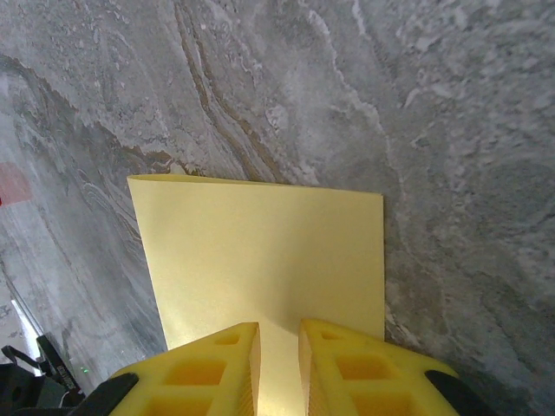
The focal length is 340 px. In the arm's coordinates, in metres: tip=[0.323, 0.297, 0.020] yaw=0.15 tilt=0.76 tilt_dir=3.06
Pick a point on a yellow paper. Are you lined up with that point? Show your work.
Yellow paper: at (239, 251)
Spot straight below the gripper: (290, 330)
Offset right in the picture ~ -0.017 m
Offset up in the picture ~ 0.020 m
Picture right, in the arm's axes = (cos(yaw), sin(yaw)) = (cos(0.15), sin(0.15)) = (0.989, 0.149)
Picture up, in the arm's axes = (-sin(yaw), cos(yaw)) = (-0.149, 0.989)
Move = offset right * picture right + offset up * picture up = -0.017 * (0.989, 0.149) + 0.020 * (-0.149, 0.989) = (-0.020, 0.017) m
Target = tip + move = (0.323, 0.297) + (-0.020, 0.017) = (0.303, 0.314) m
Length of the move = sqrt((-0.020)**2 + 0.017**2) = 0.026 m
Lined up (within 0.02 m)? 0.026 >= 0.02, so no
